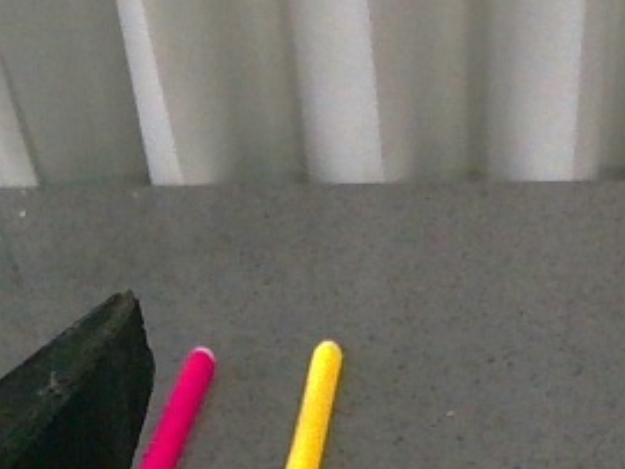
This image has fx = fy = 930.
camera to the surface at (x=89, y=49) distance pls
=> That's 68.6cm.
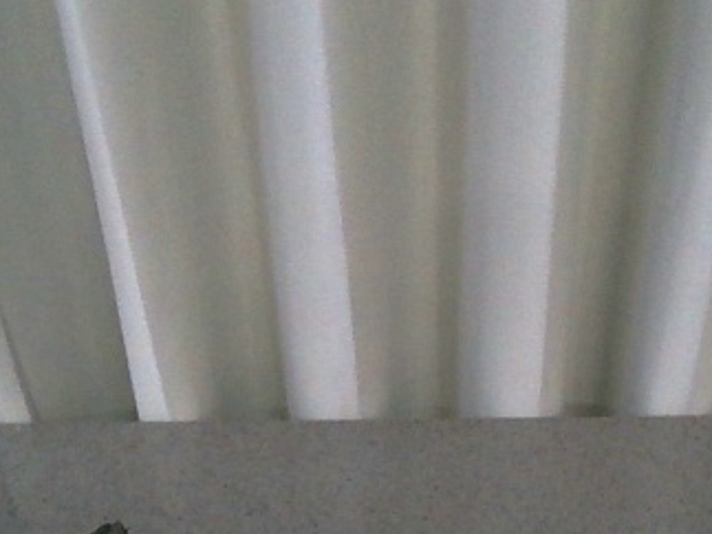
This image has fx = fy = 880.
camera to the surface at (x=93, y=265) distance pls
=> That's 67.1cm.
